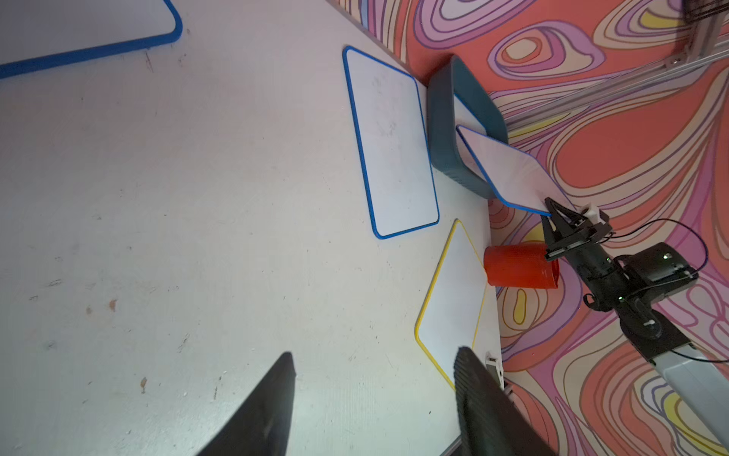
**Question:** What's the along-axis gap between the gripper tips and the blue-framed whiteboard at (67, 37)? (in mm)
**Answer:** 171 millimeters.

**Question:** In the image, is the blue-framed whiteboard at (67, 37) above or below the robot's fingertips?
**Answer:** Above.

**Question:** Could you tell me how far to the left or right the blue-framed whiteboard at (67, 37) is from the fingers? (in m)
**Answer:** 0.229 meters to the left.

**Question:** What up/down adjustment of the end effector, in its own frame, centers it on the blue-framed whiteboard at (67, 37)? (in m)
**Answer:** 0.120 meters up.

